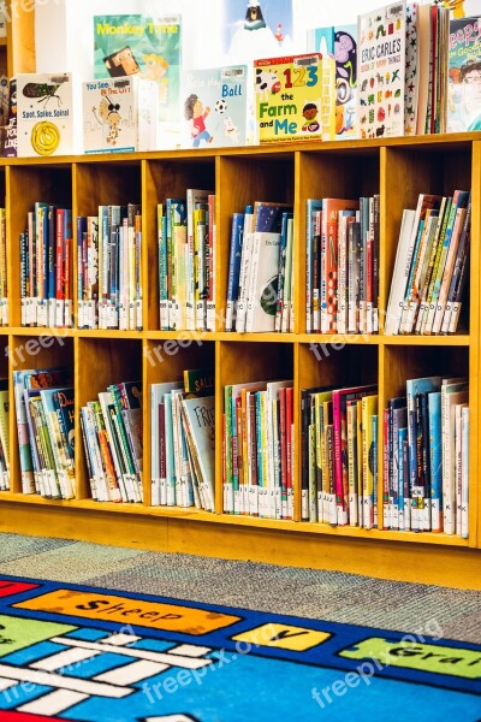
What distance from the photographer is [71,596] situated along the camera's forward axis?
2.85 m

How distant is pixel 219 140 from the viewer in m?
3.44

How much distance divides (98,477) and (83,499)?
0.10 m

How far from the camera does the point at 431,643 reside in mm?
2443

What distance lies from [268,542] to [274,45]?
1.74 m

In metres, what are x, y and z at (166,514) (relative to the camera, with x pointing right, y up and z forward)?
(-0.22, -0.45, 3.31)

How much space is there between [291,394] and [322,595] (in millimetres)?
574

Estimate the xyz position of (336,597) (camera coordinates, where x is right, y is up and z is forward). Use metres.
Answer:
(0.24, -0.59, 2.84)

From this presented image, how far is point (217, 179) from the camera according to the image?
3.20 metres

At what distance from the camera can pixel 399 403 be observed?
3002 millimetres

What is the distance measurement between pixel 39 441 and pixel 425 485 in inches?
49.8

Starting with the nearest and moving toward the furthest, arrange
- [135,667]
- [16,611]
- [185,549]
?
1. [135,667]
2. [16,611]
3. [185,549]

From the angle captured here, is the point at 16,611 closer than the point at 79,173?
Yes

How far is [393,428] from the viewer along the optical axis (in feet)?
9.72

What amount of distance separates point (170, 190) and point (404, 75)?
805 mm

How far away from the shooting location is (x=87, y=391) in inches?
138

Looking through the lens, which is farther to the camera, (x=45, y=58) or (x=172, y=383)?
(x=45, y=58)

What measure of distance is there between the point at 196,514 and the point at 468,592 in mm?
818

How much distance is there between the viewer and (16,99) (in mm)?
3701

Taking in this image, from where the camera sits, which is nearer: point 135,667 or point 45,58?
point 135,667

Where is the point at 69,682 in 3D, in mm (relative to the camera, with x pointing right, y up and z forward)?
(-334, -627, 2207)

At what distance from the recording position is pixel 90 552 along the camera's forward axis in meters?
3.36

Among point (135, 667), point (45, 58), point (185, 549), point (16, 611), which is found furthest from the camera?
point (45, 58)
